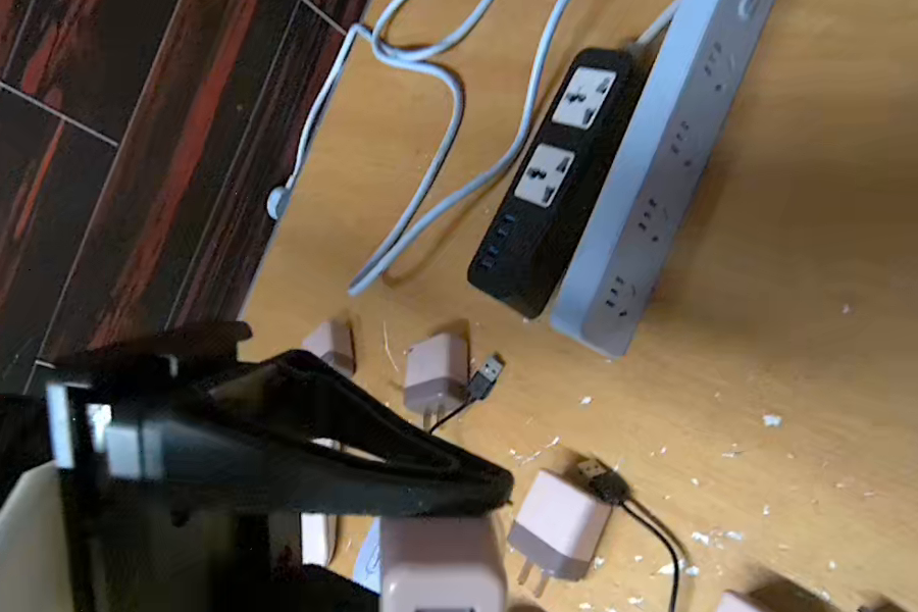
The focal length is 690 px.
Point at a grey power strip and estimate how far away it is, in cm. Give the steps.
Position in the image: (613, 273)
Edge pixels: (634, 110), (715, 144)
Apparent span = sqrt((715 - 634)**2 + (144 - 110)**2) = 88 px
Actual span ~ 4.9 cm
Distance = focal length * actual span / apparent span = 690 * 4.9 / 88 = 38.4 cm
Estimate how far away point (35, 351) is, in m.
0.724
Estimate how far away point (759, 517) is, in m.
0.316
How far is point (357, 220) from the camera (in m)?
0.627
